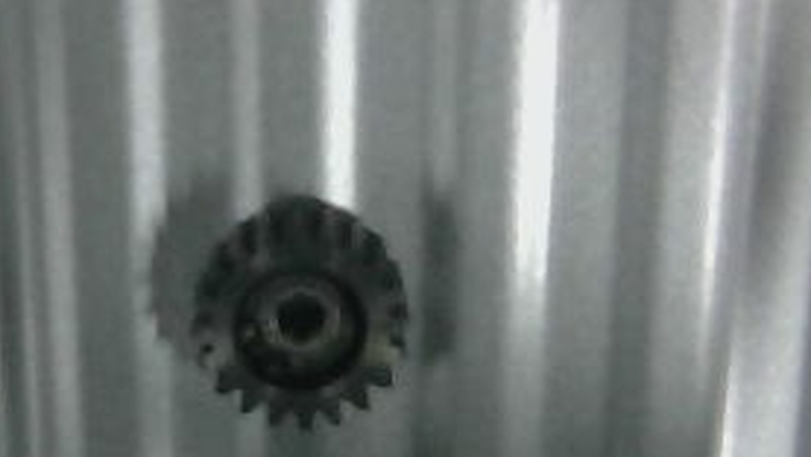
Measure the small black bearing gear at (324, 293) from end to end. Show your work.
Actual span: about 2.2 cm
Edges: (228, 390), (379, 239)
Span in the image = sqrt((379 - 228)^2 + (390 - 239)^2) = 214 px
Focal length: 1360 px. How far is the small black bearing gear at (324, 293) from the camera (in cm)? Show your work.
Depth = focal length * actual span / span in the image = 1360 * 2.2 / 214 = 14.0 cm
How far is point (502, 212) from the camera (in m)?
0.143
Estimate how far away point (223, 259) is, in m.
0.138
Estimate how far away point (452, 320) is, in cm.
14.6
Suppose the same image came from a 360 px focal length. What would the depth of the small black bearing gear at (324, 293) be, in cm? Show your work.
Depth = focal length * actual span / span in the image = 360 * 2.2 / 214 = 3.7 cm
